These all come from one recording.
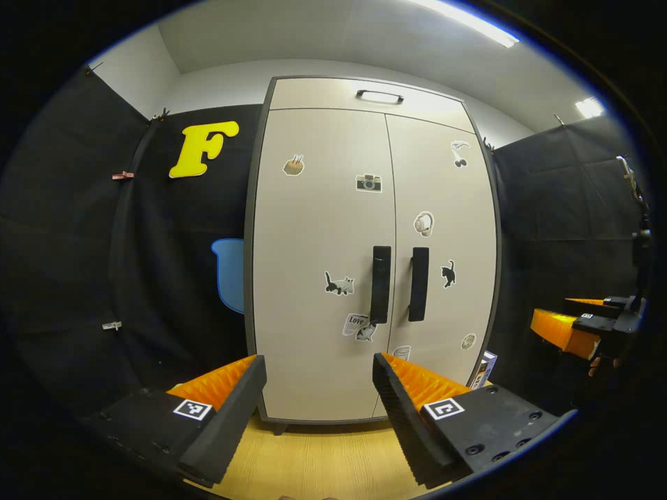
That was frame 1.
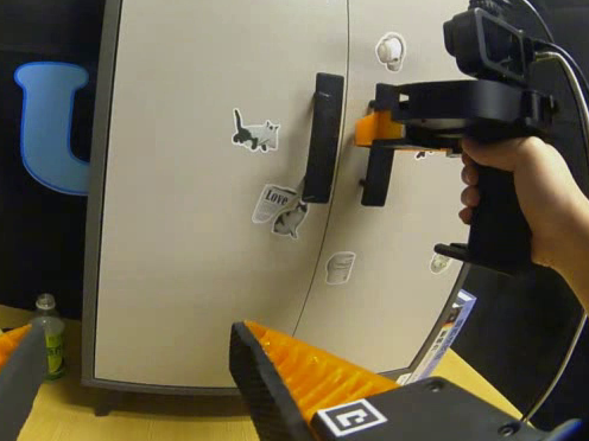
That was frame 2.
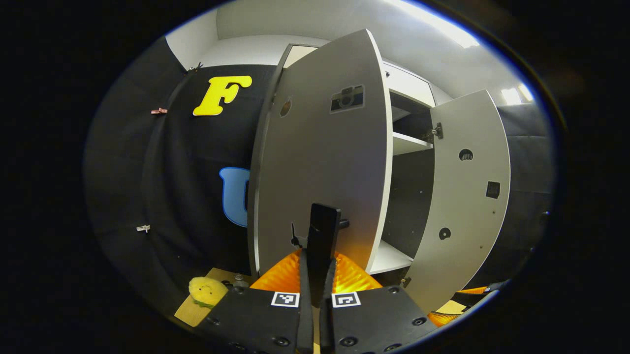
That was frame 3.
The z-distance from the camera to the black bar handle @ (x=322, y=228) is 11.8 cm.
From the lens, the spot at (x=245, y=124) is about 53.3 cm away.
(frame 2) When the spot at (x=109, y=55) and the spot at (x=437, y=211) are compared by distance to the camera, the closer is the spot at (x=109, y=55).
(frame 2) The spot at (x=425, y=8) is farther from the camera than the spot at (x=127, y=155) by 5.6 cm.
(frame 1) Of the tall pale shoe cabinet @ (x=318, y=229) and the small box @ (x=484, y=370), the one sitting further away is the small box.
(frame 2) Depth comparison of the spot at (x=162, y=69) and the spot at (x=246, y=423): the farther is the spot at (x=246, y=423).
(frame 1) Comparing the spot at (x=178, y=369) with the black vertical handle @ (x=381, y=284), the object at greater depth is the spot at (x=178, y=369).
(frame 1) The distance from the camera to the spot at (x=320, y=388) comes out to 38.2 cm.
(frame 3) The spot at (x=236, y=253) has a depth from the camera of 52.9 cm.
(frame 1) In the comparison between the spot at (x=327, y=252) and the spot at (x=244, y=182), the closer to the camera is the spot at (x=327, y=252).
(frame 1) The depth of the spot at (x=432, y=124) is 40.5 cm.
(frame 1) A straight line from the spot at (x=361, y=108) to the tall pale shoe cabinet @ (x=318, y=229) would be 32.5 cm long.
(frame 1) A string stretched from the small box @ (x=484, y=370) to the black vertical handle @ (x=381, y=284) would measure 54.3 cm.
